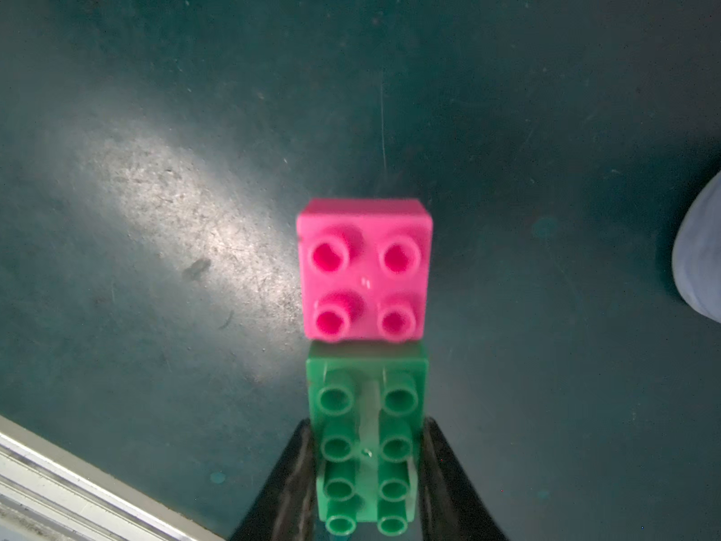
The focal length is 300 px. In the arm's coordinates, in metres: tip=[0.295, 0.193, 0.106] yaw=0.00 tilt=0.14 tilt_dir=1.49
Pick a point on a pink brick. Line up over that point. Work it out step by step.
Pink brick: at (362, 239)
Where the gripper would land: (356, 440)
Offset right in the picture ≈ 0.001 m
Offset up in the picture ≈ 0.060 m
Picture right, in the arm's axes = (cos(yaw), sin(yaw)) = (cos(0.00), sin(0.00)) = (1.000, 0.000)
Picture up, in the arm's axes = (-sin(yaw), cos(yaw)) = (0.000, 1.000)
Move = offset right · picture right + offset up · picture up = 0.001 · (1.000, 0.000) + 0.060 · (0.000, 1.000) = (0.001, 0.060) m
New position = tip + move = (0.295, 0.193) + (0.001, 0.060) = (0.296, 0.253) m
Length of the move = √(0.001² + 0.060²) = 0.060 m
Lined up already (within 0.02 m)? 0.060 ≥ 0.02, so no
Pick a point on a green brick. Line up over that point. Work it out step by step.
Green brick: at (365, 378)
Where the gripper would land: (356, 440)
Offset right in the picture ≈ 0.002 m
Offset up in the picture ≈ 0.026 m
Picture right, in the arm's axes = (cos(yaw), sin(yaw)) = (cos(0.00), sin(0.00)) = (1.000, 0.000)
Picture up, in the arm's axes = (-sin(yaw), cos(yaw)) = (0.000, 1.000)
Move = offset right · picture right + offset up · picture up = 0.002 · (1.000, 0.000) + 0.026 · (0.000, 1.000) = (0.002, 0.026) m
New position = tip + move = (0.295, 0.193) + (0.002, 0.026) = (0.297, 0.219) m
Length of the move = √(0.002² + 0.026²) = 0.026 m
Lined up already (within 0.02 m)? 0.026 ≥ 0.02, so no
